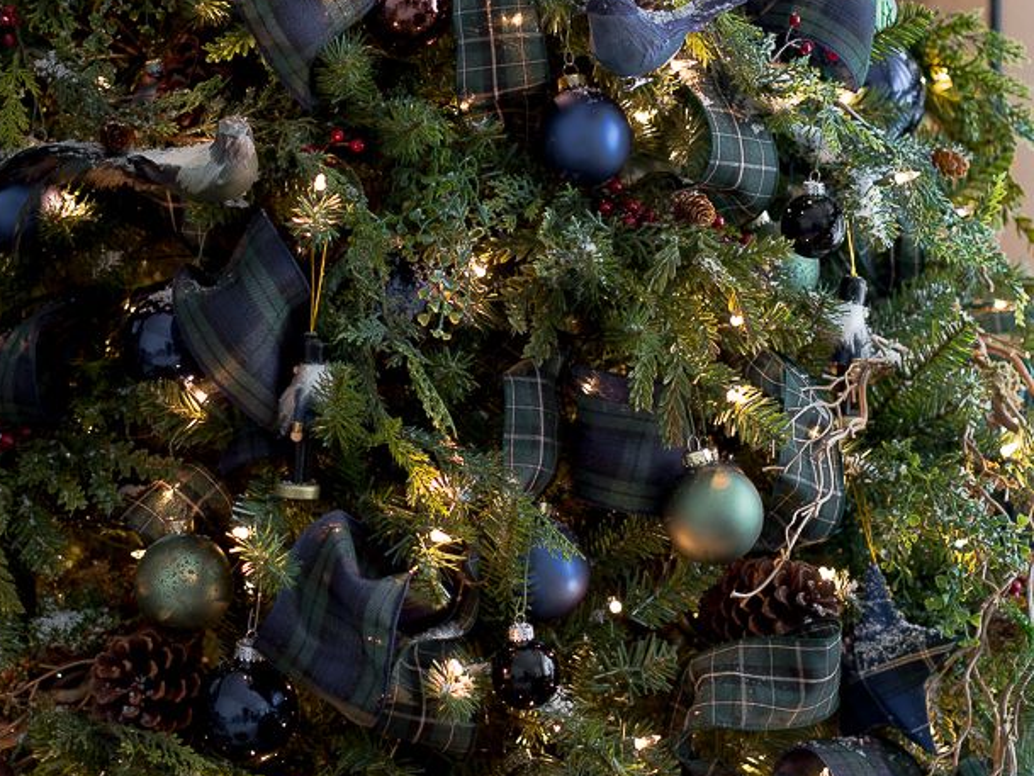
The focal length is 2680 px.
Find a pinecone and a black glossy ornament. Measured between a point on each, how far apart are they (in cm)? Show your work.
Pinecone: pixel (766, 600), depth ~ 179.8 cm
Black glossy ornament: pixel (247, 710), depth ~ 170.3 cm
Gap in the image plane ~ 34.8 cm
Depth gap = 179.8 - 170.3 = 9.5 cm
Distance = sqrt(gap in the image plane**2 + depth gap**2) = sqrt(34.8**2 + 9.5**2) = 36.1 cm
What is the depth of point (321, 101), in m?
1.809
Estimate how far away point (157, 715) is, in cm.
175.5
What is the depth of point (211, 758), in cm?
175.0
